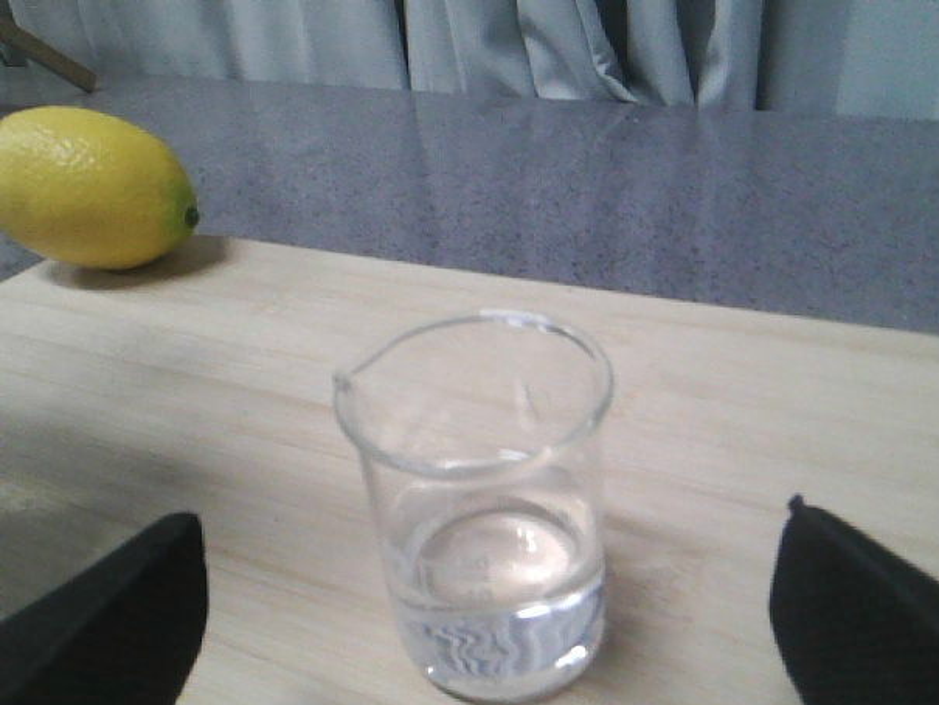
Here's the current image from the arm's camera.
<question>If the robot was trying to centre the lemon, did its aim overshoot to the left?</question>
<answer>No.</answer>
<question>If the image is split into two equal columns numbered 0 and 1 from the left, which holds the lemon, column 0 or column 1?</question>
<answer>Column 0.</answer>
